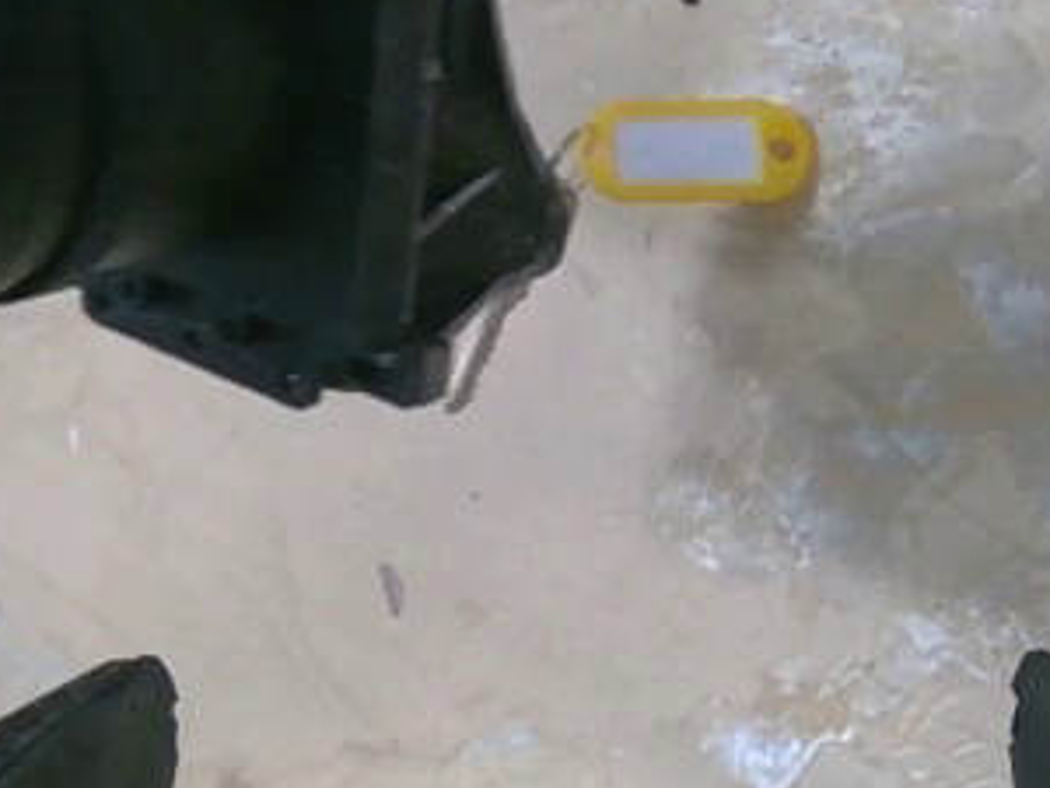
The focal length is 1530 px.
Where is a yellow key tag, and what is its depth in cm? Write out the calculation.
Location: (673, 152)
Opposite edges: (582, 150), (813, 150)
Size in the image = 813 - 582 = 231 px
Actual size ≈ 4.9 cm
Depth = focal length · actual size / size in the image = 1530 · 4.9 / 231 = 32.5 cm
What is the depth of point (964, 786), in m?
0.283
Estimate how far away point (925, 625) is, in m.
0.291
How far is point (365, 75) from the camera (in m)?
0.192
